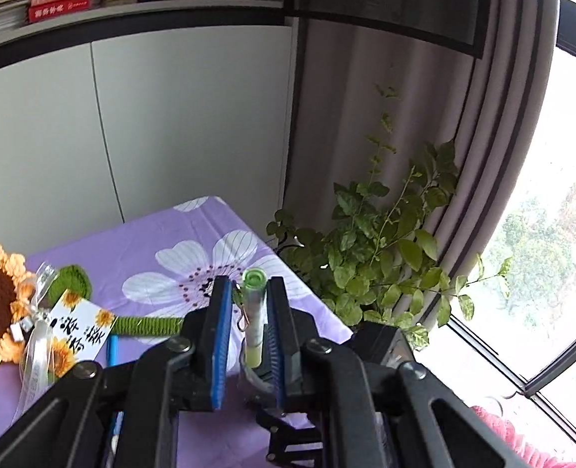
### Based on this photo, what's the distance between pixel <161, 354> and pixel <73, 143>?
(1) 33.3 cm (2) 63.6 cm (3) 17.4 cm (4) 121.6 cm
2

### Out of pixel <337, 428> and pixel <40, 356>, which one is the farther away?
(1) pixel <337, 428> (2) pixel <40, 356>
2

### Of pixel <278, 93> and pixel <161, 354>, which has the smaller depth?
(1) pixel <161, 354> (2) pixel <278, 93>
1

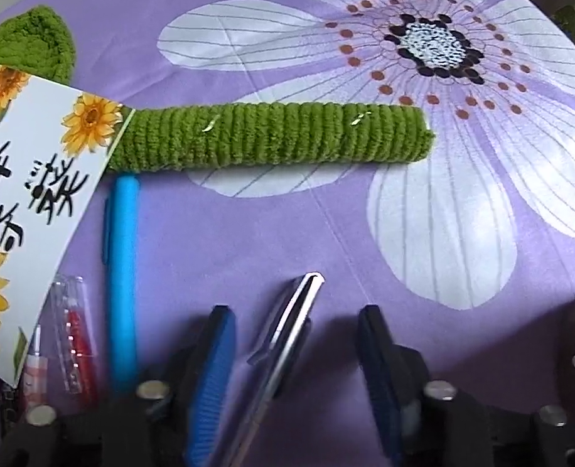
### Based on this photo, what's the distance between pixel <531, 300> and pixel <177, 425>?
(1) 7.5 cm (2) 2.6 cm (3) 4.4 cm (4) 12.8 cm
4

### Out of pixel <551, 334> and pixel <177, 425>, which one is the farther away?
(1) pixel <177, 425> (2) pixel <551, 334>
2

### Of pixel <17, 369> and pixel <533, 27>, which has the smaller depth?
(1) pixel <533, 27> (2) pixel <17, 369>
2

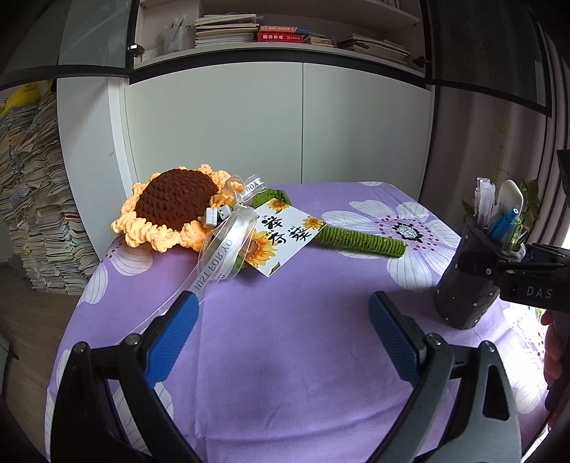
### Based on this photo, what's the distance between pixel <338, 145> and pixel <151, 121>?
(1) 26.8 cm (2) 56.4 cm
2

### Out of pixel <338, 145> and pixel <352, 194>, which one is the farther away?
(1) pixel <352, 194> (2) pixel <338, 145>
2

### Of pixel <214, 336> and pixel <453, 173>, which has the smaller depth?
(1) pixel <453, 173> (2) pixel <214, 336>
2

